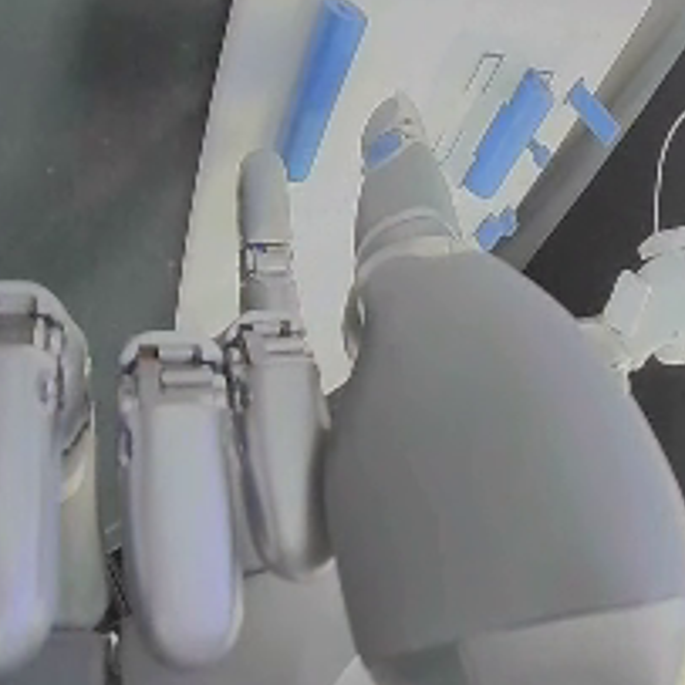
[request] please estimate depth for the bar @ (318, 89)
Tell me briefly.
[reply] Somewhere near 12.3 cm.
